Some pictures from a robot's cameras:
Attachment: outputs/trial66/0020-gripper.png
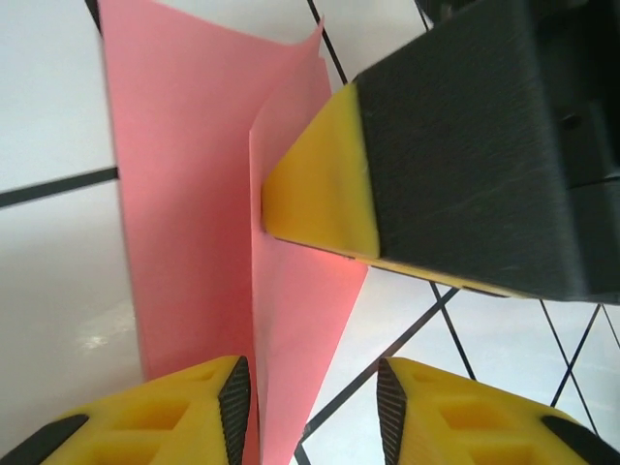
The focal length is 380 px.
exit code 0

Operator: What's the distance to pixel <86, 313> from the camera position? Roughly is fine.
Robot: roughly 98 mm
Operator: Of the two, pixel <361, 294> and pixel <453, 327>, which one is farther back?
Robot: pixel <453, 327>
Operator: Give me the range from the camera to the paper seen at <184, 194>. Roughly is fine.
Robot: roughly 121 mm
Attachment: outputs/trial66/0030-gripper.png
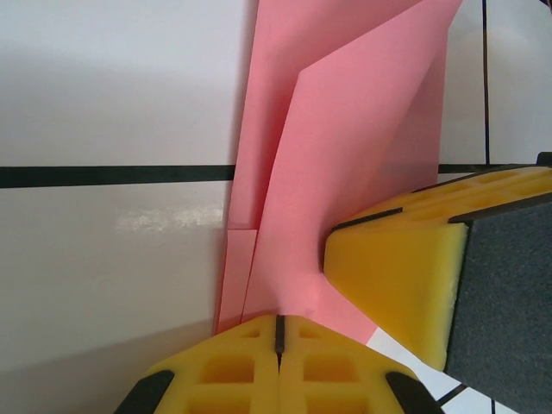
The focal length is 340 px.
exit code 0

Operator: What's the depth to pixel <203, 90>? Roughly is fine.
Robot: roughly 84 mm
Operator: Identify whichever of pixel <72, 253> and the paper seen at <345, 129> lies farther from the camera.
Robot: the paper seen at <345, 129>
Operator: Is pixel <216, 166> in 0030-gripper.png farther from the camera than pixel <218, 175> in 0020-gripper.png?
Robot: no
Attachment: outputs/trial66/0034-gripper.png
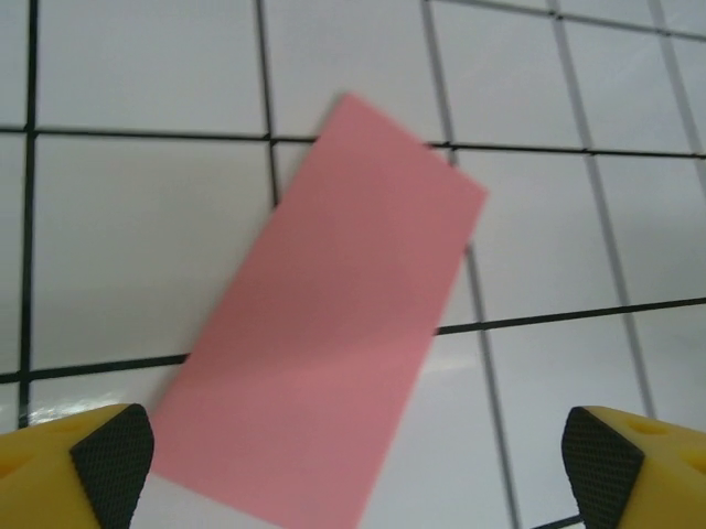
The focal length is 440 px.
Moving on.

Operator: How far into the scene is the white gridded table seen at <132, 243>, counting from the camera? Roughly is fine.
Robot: roughly 183 mm
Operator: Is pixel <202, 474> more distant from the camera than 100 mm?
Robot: yes
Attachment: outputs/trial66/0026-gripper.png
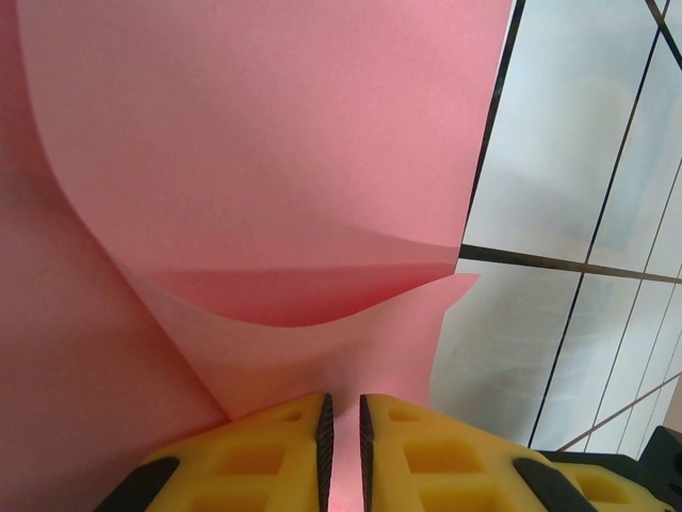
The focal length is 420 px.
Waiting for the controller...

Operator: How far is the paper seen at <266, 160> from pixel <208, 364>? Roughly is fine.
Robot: roughly 36 mm
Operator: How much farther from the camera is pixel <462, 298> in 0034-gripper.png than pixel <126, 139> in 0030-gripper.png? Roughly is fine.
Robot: 149 mm
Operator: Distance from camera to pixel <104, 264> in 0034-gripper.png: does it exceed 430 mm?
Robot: no
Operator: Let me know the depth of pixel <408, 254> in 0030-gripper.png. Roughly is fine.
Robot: roughly 79 mm
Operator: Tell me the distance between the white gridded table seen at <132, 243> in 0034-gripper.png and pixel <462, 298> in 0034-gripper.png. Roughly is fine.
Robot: roughly 157 mm
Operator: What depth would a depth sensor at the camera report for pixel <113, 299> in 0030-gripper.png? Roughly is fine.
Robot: roughly 73 mm
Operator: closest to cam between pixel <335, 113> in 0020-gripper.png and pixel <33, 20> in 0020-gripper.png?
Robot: pixel <335, 113> in 0020-gripper.png
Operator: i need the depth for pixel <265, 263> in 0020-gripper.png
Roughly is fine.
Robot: roughly 131 mm
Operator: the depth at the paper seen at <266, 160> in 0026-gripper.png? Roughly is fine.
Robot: roughly 70 mm
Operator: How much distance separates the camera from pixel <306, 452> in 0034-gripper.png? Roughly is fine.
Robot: roughly 185 mm
